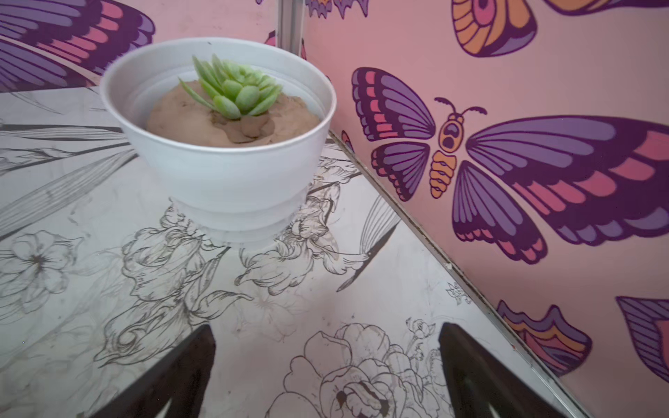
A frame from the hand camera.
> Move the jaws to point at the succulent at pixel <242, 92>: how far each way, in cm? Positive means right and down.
-4.9, -8.2
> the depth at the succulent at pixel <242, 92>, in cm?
13.0
